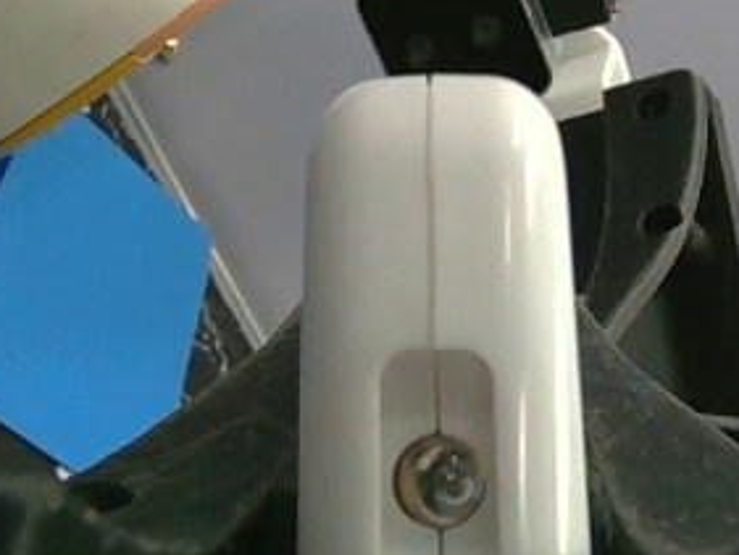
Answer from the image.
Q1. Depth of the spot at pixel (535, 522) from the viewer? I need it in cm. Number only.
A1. 7.0

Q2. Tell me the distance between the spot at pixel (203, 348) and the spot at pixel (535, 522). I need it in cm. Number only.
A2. 69.4

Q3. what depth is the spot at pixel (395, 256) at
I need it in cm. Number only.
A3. 7.4

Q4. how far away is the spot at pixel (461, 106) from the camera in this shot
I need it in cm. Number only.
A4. 7.7

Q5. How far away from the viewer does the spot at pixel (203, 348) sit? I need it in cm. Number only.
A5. 75.4

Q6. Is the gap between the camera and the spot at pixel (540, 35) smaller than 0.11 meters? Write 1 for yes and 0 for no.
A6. 0

